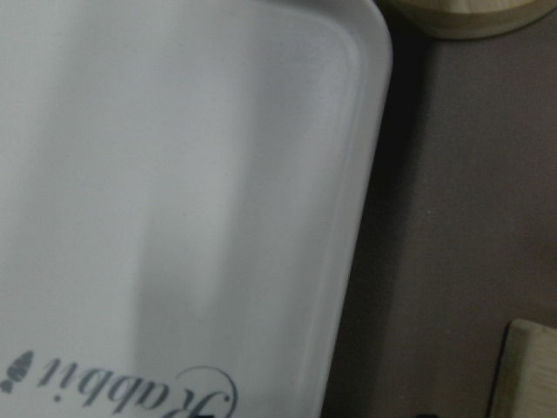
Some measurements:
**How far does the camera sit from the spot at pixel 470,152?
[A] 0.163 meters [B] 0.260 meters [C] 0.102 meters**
A

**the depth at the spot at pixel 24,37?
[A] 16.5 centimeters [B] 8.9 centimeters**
A

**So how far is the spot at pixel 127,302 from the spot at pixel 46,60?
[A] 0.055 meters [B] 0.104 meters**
B

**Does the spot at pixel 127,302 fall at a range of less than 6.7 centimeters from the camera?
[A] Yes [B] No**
B

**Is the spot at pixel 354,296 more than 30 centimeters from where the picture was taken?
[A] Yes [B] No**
B

